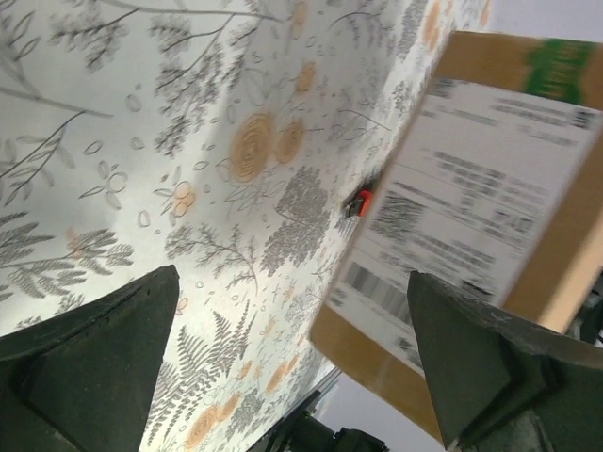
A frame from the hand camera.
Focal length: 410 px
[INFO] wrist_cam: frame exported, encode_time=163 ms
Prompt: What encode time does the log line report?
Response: The log line reports an encode time of 163 ms.

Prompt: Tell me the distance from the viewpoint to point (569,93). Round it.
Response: 0.16 m

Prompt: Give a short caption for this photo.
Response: Gripper near a parcel on a patterned tabletop

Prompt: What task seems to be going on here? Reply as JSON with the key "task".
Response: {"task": "handling a labelled package"}

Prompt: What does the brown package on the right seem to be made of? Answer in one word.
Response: Cardboard

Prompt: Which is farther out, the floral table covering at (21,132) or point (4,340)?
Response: the floral table covering at (21,132)

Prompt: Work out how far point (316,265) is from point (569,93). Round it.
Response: 0.28 m

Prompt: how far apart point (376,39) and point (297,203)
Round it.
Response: 0.14 m

